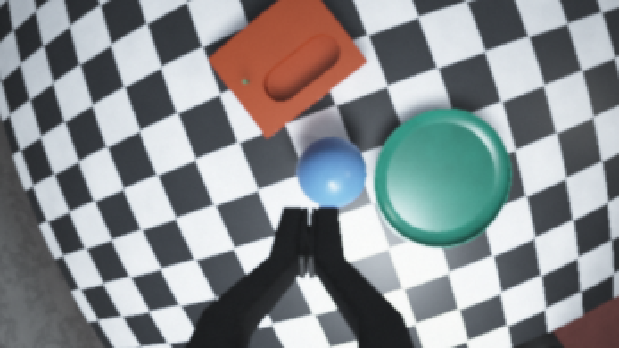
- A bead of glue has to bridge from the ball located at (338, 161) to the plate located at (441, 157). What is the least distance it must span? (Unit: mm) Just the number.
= 11
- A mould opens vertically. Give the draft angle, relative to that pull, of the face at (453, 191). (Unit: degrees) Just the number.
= 90
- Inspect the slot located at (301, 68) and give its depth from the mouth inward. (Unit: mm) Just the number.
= 15
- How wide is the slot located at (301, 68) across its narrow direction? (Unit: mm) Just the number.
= 36
